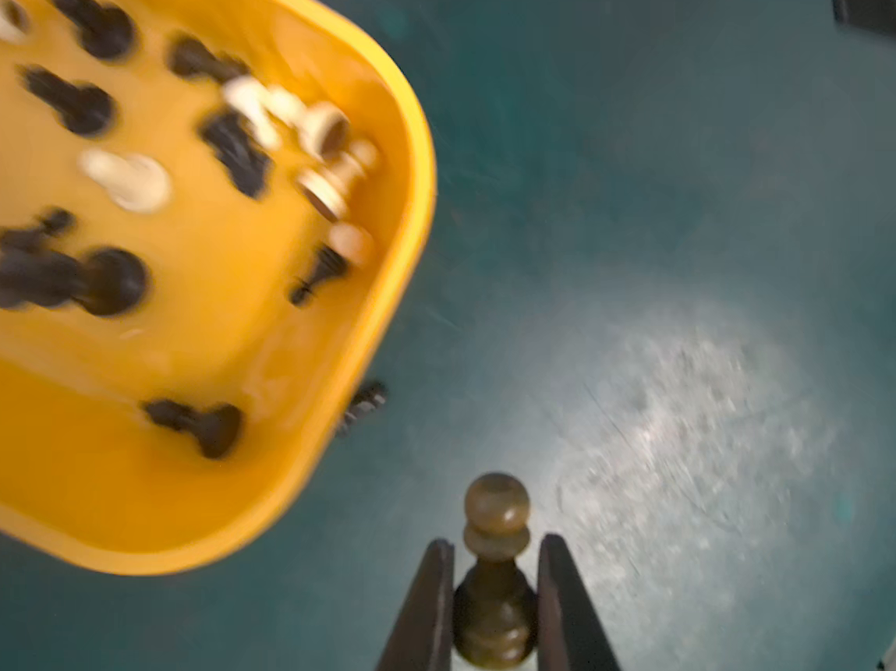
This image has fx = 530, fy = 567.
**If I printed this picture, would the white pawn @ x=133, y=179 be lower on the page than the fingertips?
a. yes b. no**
b

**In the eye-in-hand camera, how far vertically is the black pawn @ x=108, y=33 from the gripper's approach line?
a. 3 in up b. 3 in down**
a

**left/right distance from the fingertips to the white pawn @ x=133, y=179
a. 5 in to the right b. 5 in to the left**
b

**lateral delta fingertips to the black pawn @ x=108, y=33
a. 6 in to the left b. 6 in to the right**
a

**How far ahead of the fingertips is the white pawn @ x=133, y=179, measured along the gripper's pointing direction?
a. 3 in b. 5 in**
b

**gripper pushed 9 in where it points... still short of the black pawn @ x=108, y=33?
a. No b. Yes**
a

